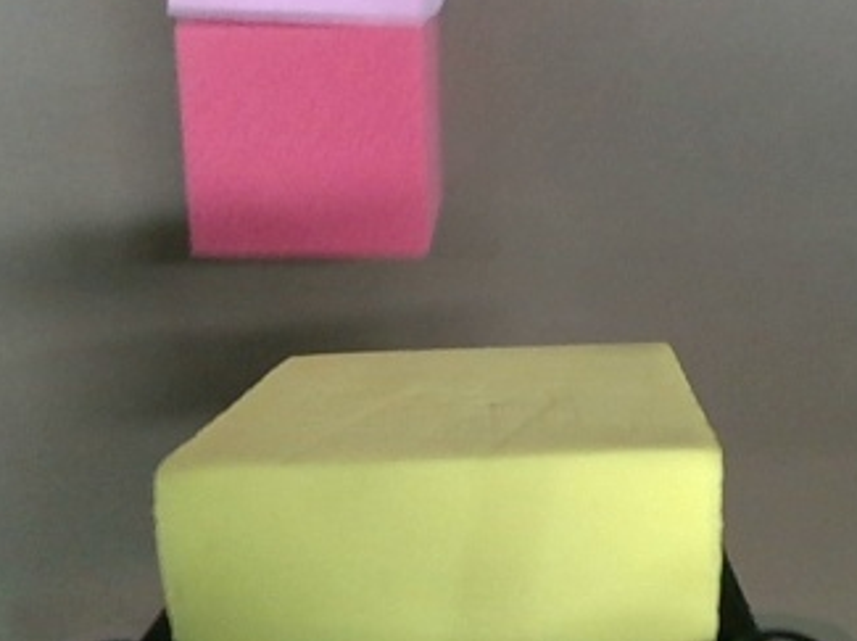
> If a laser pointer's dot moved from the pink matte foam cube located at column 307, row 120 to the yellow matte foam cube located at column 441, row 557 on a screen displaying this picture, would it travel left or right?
right
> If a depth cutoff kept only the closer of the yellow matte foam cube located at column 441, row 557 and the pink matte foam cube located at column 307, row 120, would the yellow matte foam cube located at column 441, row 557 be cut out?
no
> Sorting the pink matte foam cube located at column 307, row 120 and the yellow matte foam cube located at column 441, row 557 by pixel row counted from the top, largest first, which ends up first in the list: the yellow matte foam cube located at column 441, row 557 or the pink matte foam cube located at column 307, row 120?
the yellow matte foam cube
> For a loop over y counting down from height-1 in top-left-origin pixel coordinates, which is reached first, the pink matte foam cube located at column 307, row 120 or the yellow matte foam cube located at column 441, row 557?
the yellow matte foam cube
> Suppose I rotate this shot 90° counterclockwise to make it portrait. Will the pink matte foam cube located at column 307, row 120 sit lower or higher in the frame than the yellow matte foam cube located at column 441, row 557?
lower
